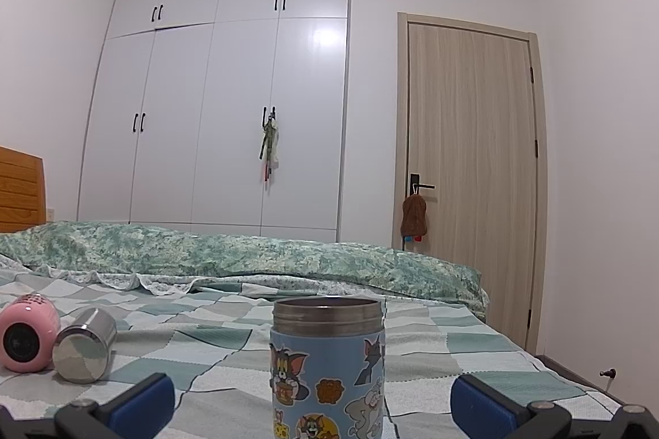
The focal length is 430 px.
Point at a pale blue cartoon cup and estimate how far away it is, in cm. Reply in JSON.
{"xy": [327, 348], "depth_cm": 25.9}
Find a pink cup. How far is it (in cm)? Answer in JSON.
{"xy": [27, 327], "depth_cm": 37.4}
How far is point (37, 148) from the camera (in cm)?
196.9
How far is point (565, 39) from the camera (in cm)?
178.4
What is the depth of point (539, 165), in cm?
215.8
